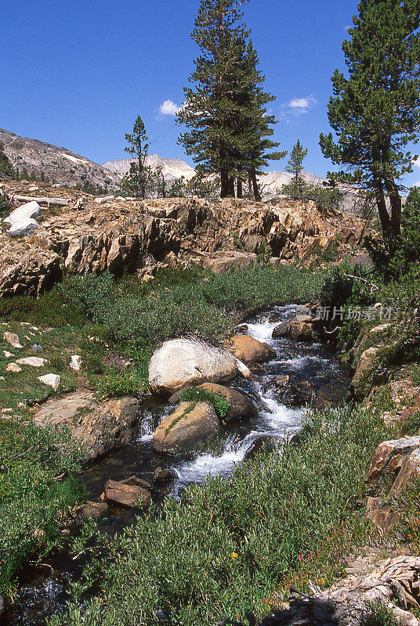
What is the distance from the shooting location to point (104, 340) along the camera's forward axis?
13445 millimetres

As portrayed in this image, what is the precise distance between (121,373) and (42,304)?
198 inches

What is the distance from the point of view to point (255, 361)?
14547 mm

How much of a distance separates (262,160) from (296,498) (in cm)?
2881

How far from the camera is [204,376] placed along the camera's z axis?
40.1ft

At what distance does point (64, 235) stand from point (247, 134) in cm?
1697

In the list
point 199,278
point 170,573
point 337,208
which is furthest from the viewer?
point 337,208

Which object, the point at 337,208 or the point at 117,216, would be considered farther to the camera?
the point at 337,208

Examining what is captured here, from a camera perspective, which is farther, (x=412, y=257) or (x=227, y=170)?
(x=227, y=170)

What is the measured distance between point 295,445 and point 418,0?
1612 centimetres

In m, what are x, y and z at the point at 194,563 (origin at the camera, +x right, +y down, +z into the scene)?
(-0.16, 2.66, 4.02)

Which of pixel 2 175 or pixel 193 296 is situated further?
pixel 2 175

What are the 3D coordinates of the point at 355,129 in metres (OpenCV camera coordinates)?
(5.20, -6.57, 13.50)

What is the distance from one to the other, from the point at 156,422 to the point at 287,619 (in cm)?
771

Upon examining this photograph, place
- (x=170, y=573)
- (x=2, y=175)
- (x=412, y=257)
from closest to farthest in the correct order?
1. (x=170, y=573)
2. (x=412, y=257)
3. (x=2, y=175)

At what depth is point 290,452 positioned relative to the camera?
6750 mm

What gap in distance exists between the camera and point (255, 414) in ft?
36.3

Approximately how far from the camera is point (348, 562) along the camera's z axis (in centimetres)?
371

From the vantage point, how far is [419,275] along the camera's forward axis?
955 cm

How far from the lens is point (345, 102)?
1412 cm

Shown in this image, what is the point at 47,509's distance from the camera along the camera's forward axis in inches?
242

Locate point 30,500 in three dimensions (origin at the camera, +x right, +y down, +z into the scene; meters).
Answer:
(-2.93, 3.06, 6.16)

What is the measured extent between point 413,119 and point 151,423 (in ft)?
44.5
